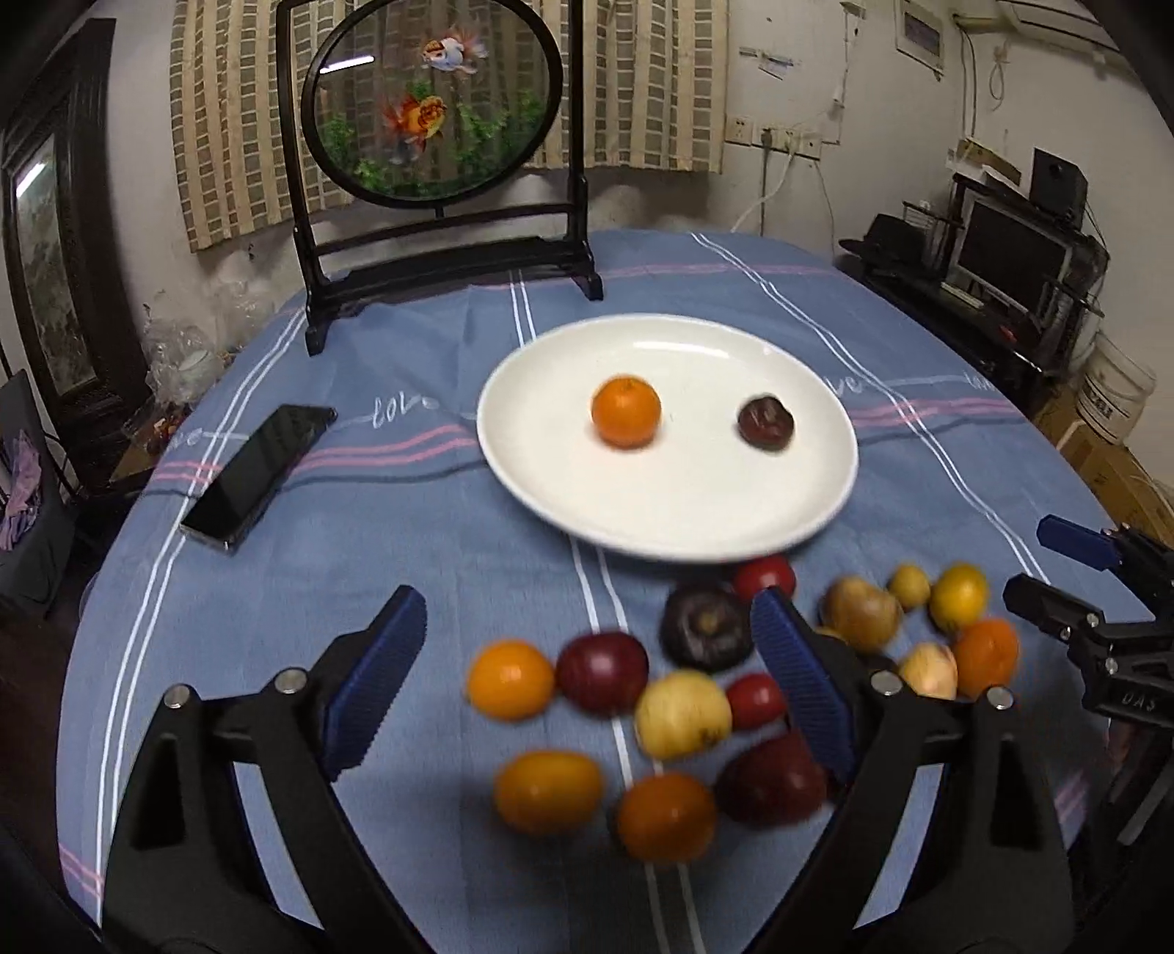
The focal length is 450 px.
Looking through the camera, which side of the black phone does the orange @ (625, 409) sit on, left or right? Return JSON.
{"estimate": "right"}
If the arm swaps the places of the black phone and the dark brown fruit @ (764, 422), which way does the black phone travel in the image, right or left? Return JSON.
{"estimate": "right"}
